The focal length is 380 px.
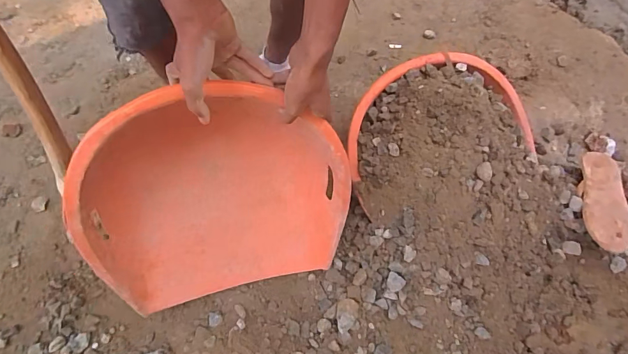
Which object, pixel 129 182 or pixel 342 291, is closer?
pixel 129 182

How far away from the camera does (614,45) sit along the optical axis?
1.133 metres

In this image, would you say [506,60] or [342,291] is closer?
[342,291]

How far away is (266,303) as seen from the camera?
0.782 metres

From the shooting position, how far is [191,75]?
0.421 metres

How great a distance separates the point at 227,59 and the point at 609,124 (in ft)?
3.521

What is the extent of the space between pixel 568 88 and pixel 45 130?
1259 millimetres

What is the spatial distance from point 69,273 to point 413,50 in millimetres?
1041

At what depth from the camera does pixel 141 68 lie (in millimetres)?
1017

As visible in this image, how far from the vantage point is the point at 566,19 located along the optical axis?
1.209m

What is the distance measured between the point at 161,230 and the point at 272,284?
0.849 feet

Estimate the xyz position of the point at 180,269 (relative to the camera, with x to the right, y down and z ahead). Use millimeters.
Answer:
(-252, 175, 716)

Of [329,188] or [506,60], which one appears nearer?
[329,188]

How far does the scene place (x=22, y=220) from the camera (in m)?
0.856

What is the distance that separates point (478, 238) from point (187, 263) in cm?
59.0

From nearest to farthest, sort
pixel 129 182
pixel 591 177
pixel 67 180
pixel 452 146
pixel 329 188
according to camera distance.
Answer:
1. pixel 67 180
2. pixel 129 182
3. pixel 329 188
4. pixel 452 146
5. pixel 591 177

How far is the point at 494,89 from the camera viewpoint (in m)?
0.890

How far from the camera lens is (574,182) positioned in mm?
877

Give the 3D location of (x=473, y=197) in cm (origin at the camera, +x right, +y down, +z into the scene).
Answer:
(32.8, 4.1, 78.0)

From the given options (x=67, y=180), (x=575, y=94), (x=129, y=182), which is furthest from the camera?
(x=575, y=94)

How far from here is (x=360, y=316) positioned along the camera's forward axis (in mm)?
750

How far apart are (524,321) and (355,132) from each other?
21.13 inches

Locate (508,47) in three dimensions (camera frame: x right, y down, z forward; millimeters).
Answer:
(579, -384, 1123)
